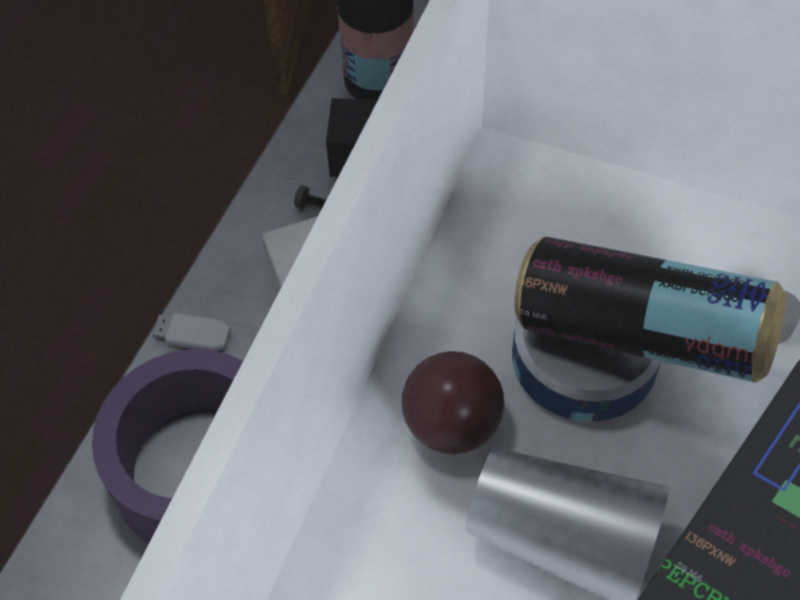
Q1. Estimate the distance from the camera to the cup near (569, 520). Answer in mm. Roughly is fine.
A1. 615 mm.

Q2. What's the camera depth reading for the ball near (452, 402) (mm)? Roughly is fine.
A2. The camera is 657 mm from the ball near (452, 402).

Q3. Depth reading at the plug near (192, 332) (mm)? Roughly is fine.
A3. Depth: 740 mm.

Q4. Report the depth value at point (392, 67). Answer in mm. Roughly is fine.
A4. It's roughly 812 mm from the lens.

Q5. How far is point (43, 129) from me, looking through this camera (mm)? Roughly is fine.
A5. I'd say 1623 mm.

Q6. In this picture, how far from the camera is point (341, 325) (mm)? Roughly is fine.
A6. 631 mm from the camera.

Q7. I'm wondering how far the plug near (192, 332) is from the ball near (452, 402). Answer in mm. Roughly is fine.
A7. roughly 176 mm

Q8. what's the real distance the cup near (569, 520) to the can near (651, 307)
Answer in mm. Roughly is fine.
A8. Looks like 116 mm.

